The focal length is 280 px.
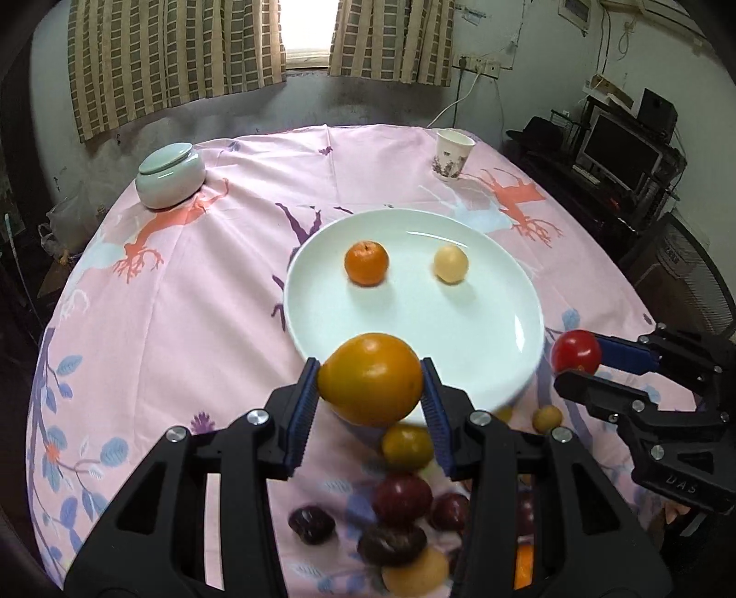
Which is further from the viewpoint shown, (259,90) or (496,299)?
(259,90)

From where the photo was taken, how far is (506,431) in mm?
69

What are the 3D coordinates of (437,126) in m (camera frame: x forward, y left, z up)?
(1.069, -0.305, 0.729)

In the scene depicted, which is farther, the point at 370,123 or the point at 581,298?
the point at 370,123

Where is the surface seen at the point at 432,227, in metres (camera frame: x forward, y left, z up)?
(0.342, -0.081, 0.082)

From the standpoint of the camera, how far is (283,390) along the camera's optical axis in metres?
0.10

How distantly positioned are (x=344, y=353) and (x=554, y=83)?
167.5cm

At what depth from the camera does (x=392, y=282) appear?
29.9 centimetres

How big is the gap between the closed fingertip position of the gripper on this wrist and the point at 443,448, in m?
0.06

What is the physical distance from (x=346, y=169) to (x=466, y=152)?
0.22 metres

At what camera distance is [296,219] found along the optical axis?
1.185ft

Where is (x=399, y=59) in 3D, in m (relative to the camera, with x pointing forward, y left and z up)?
(0.717, -0.106, 0.790)

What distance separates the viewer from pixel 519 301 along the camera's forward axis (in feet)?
0.91

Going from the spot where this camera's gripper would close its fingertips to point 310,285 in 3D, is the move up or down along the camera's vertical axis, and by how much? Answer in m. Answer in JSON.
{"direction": "up", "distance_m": 0.041}

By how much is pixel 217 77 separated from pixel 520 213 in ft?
3.08

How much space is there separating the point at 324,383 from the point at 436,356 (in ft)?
0.55

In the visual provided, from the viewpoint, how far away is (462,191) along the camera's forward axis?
451 millimetres

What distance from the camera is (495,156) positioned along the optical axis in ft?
1.86

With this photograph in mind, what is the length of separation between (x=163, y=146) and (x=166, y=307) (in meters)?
1.04

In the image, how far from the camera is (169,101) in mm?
652

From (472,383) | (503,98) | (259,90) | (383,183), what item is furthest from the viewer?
(503,98)

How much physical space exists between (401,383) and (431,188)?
42.1 centimetres

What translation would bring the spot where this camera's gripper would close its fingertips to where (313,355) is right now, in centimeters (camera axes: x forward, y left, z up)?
(8.4, 4.3, -1.5)

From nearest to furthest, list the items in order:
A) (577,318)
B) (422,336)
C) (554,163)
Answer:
1. (422,336)
2. (577,318)
3. (554,163)

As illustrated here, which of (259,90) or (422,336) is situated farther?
(259,90)

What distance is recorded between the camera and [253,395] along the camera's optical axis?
21.3cm

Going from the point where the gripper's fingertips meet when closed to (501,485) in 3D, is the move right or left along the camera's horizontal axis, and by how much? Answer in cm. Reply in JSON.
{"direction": "right", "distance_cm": 3.2}
